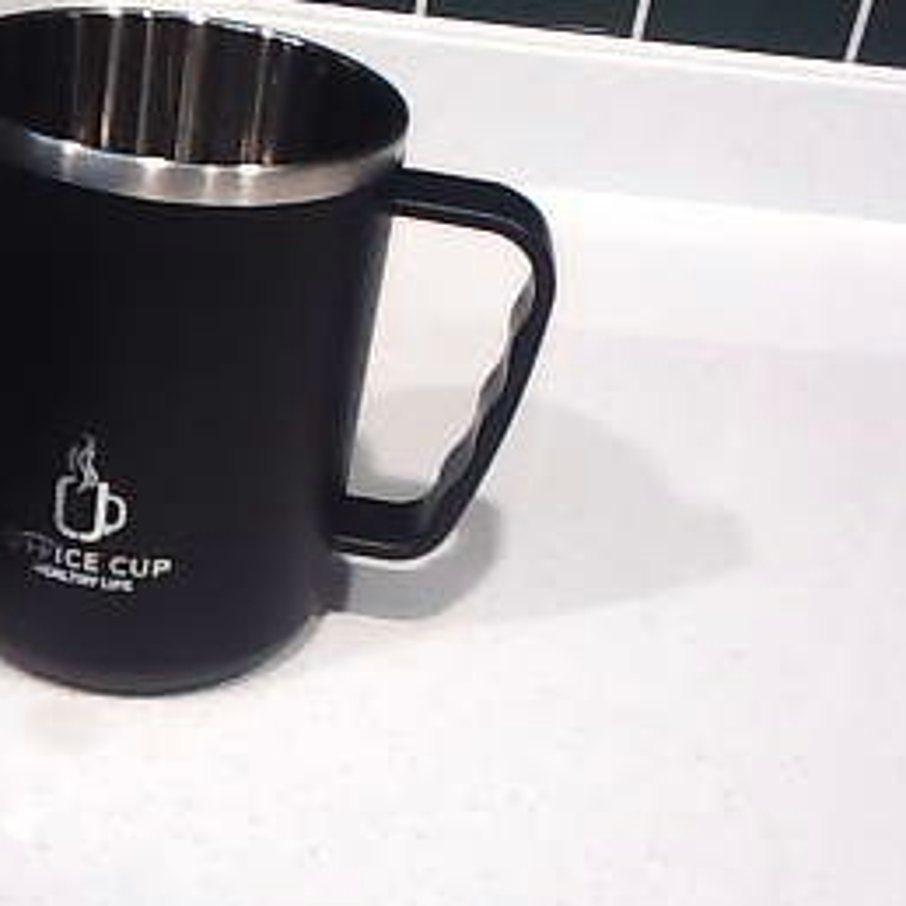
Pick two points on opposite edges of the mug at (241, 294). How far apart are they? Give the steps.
Real span ≈ 12.6 cm
Edges: (241, 26), (241, 669)
Span in pixels = 669 - 26 = 643 px
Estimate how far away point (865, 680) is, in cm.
34.1
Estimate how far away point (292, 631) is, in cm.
31.4
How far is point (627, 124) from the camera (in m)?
0.558
